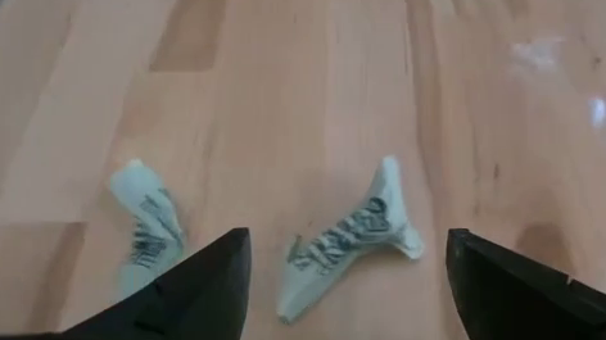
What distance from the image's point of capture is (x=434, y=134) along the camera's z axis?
0.147 metres

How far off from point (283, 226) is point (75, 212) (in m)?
0.081

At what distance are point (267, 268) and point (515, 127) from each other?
0.098 metres

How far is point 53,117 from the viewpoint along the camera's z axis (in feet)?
0.600

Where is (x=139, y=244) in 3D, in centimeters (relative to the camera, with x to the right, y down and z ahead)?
(-5.7, 2.6, 14.5)

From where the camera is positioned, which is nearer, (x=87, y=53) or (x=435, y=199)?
(x=435, y=199)

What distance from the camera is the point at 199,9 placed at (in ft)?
0.656

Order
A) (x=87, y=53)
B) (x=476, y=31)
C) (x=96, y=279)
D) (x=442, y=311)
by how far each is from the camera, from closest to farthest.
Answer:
(x=442, y=311) < (x=96, y=279) < (x=476, y=31) < (x=87, y=53)

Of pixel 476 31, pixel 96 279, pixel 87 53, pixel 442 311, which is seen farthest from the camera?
pixel 87 53

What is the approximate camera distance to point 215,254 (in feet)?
0.290

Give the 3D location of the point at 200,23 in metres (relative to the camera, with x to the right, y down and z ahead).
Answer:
(-0.047, -0.068, 0.195)

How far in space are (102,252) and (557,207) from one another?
0.154 metres

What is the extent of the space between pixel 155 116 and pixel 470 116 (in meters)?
0.124

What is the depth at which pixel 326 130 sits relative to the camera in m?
0.156

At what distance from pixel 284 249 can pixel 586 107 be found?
117 mm

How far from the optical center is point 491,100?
0.492 ft

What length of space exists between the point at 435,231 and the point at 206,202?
0.080 meters

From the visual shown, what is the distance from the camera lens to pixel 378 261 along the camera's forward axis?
0.425 ft

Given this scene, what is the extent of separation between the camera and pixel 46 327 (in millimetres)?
138

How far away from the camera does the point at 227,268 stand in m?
0.084

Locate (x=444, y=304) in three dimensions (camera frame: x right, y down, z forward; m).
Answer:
(0.042, 0.040, 0.120)

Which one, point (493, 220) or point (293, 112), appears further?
point (293, 112)

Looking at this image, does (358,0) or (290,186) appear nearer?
(290,186)
